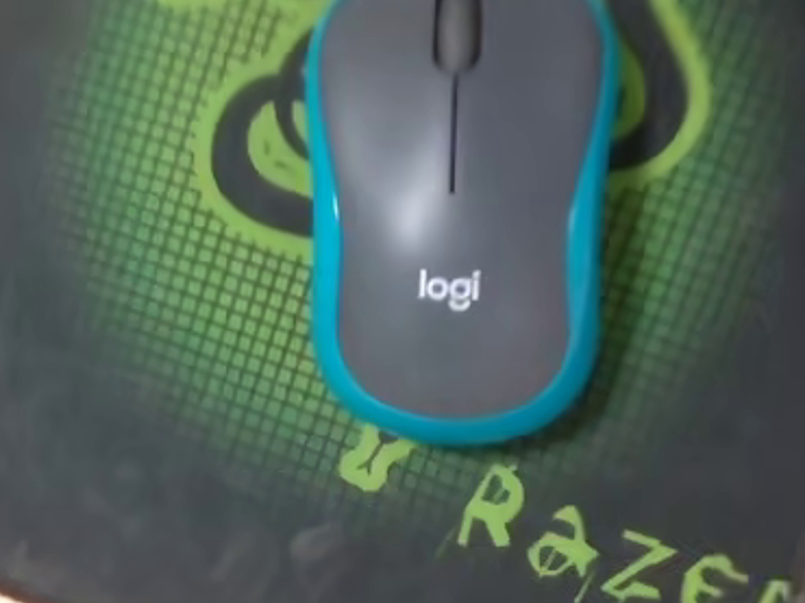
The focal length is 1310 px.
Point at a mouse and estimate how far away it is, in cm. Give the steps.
Location: (460, 68)
Edge pixels: (314, 193), (603, 193)
Size in pixels = 603 − 314 = 289 px
Real size ≈ 5.4 cm
Distance = focal length × real size ÷ size in pixels = 1310 × 5.4 ÷ 289 = 24.5 cm
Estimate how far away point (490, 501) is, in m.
0.280
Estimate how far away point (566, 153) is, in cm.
24.4
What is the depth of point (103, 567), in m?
0.297
